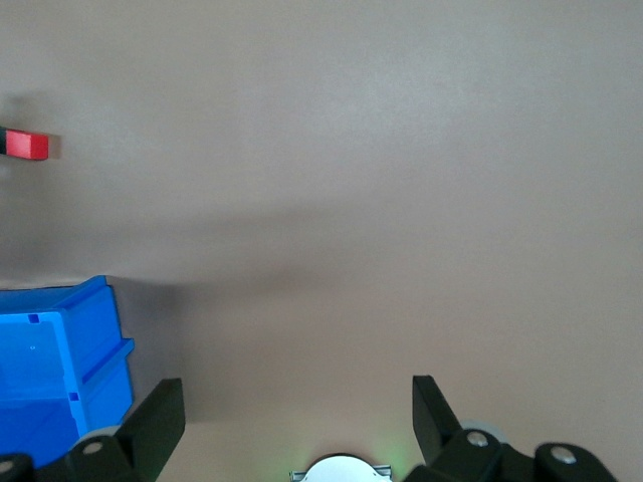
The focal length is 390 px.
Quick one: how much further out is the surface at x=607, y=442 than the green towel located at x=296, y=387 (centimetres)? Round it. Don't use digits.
not in this picture
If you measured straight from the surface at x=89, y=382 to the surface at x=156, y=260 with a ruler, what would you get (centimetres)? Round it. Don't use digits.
twenty centimetres
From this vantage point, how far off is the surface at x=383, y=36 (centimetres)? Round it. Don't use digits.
fifty-four centimetres
